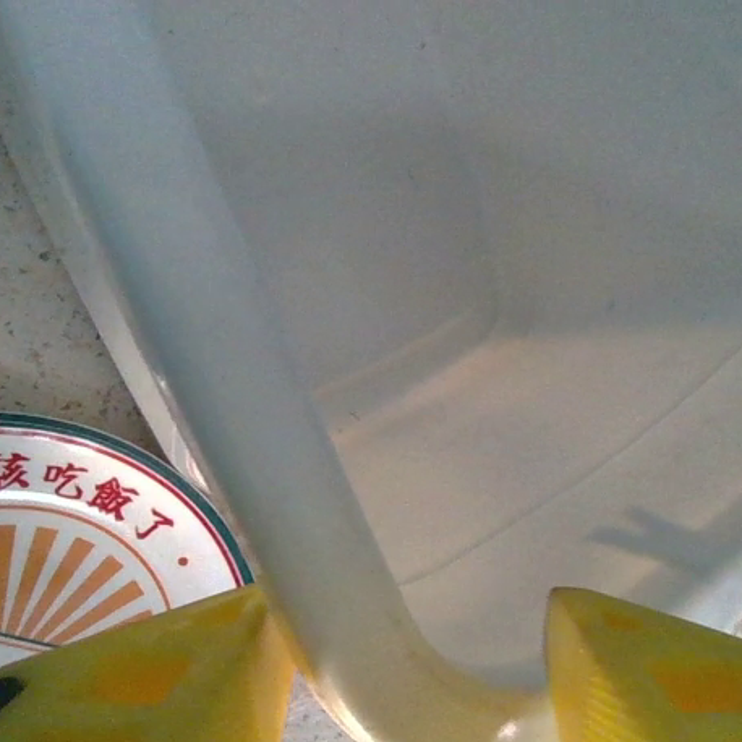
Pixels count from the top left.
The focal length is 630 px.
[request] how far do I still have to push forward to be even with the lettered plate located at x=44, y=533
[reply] 0.091m.
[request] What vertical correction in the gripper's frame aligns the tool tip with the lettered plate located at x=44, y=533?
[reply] Down by 0.063m.
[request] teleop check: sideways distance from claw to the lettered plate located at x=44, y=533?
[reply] Left by 0.123m.
